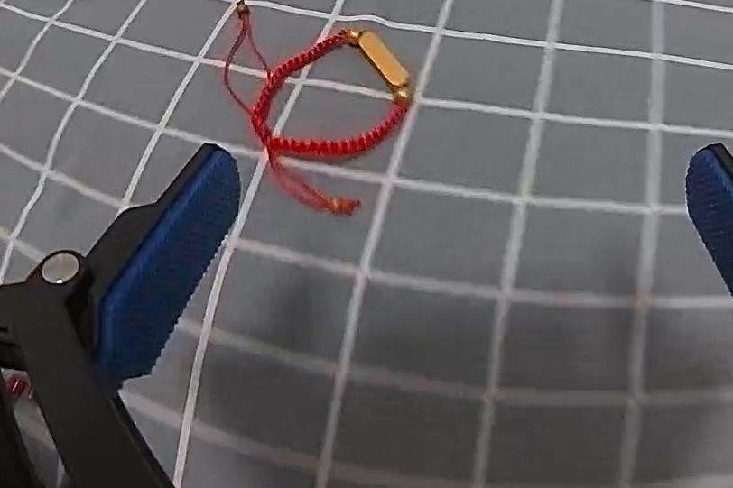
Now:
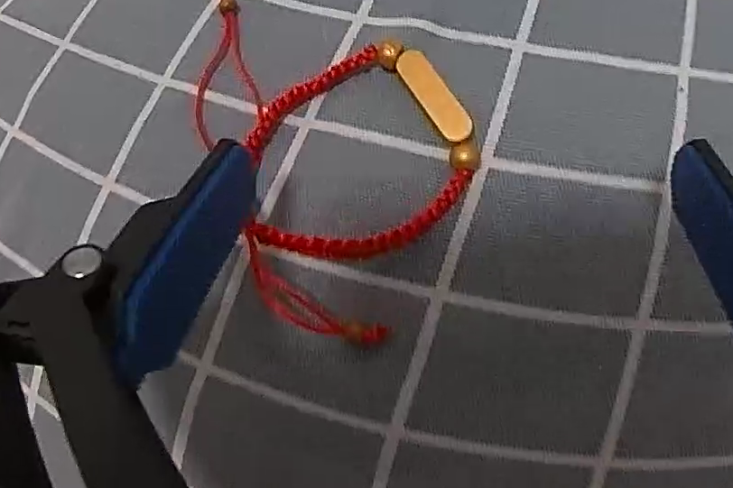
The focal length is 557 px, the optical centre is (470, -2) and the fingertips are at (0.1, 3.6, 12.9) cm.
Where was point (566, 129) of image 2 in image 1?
[470, 80]
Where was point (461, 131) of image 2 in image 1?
[401, 79]
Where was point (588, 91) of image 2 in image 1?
[485, 58]
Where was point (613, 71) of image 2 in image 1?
[504, 45]
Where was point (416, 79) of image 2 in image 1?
[372, 51]
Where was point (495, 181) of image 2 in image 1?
[424, 111]
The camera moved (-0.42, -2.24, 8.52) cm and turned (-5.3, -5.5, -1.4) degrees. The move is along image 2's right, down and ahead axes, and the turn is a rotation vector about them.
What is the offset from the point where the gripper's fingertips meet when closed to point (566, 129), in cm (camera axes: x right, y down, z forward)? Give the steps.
Match in image 1: (470, 80)
Lens distortion: small
Corrected for the turn = (470, 80) rotated by (5.3, 5.5, 1.4) degrees = (522, 29)
Shift in y = 29 - 129 = -100 px
Pixels from centre = 29 - (-2) = 31 px
Depth = (focal length * move down - pixels from centre * move ahead) / shift = (557 * (-2.24) - 31 * 8.52) / (-100) = (-1247.68 - 264.12) / (-100) = -1511.8 / (-100) = 15.1 cm
Right of the camera = (x - centre x) * depth / focal length = (566 - 470) * 15.1 / 557 = 2.6 cm
Down from the camera = (y - centre y) * depth / focal length = (129 - (-2)) * 15.1 / 557 = 3.6 cm
Offset = (right, down, depth) - fingertips = (2.6, 3.6, 15.1) - (0.1, 3.6, 12.9) = (2.5, 0.0, 2.2) cm
Between the fingers? no
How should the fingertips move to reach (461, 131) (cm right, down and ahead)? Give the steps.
Match in image 1: (401, 79)
Lens distortion: small
Corrected for the turn = (401, 79) rotated by (5.3, 5.5, 1.4) degrees = (454, 25)
Shift in y = 25 - 131 = -106 px
Pixels from centre = 25 - (-2) = 27 px
Depth = (focal length * move down - pixels from centre * move ahead) / shift = (557 * (-2.24) - 27 * 8.52) / (-106) = (-1247.68 - 230.04) / (-106) = -1477.72 / (-106) = 13.9 cm
Right of the camera = (x - centre x) * depth / focal length = (461 - 470) * 13.9 / 557 = -0.2 cm
Down from the camera = (y - centre y) * depth / focal length = (131 - (-2)) * 13.9 / 557 = 3.3 cm
Offset = (right, down, depth) - fingertips = (-0.2, 3.3, 13.9) - (0.1, 3.6, 12.9) = (-0.3, -0.3, 1.0) cm
Between the fingers? maybe
